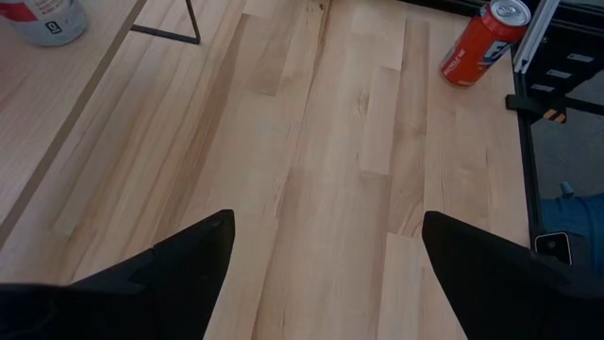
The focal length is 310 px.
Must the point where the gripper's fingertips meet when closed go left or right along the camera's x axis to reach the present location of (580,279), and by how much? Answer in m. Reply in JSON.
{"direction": "right", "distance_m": 0.045}

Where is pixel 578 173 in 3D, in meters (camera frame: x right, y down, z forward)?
(1.315, 0.002, 1.450)

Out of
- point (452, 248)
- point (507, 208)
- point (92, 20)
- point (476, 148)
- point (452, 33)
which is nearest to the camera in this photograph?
point (452, 248)

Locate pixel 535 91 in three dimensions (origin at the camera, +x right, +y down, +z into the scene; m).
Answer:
(0.519, -0.183, 0.678)

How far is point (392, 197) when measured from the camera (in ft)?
1.348

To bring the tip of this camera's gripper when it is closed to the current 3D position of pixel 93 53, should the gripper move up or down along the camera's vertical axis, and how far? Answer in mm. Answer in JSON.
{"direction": "up", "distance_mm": 128}

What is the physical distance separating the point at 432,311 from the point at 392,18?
476mm

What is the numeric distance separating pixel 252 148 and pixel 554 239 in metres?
0.398

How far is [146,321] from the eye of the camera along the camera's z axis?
57 millimetres

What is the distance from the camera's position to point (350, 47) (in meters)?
0.505

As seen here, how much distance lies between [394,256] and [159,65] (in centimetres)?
42.9

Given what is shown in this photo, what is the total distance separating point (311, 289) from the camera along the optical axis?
0.357m

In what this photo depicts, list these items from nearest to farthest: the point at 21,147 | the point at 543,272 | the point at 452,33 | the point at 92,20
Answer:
the point at 543,272 < the point at 21,147 < the point at 92,20 < the point at 452,33

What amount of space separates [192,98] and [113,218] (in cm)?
19.0

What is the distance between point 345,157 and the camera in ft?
1.401

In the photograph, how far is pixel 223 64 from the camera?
1.528 ft

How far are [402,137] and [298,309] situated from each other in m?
0.276

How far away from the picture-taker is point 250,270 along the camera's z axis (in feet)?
1.172

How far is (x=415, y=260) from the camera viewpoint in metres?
0.382

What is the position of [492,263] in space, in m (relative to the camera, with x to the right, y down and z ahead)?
(0.045, 0.022, 0.073)

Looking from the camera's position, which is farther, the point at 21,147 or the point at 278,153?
the point at 278,153

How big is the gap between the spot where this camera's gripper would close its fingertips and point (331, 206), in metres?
0.290

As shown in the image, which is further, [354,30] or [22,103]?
[354,30]

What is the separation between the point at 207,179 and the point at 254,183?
61mm

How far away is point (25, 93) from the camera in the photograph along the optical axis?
0.254 meters

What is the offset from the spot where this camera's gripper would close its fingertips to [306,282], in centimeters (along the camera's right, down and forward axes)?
(-0.8, 11.0, 24.9)

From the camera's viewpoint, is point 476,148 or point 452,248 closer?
point 452,248
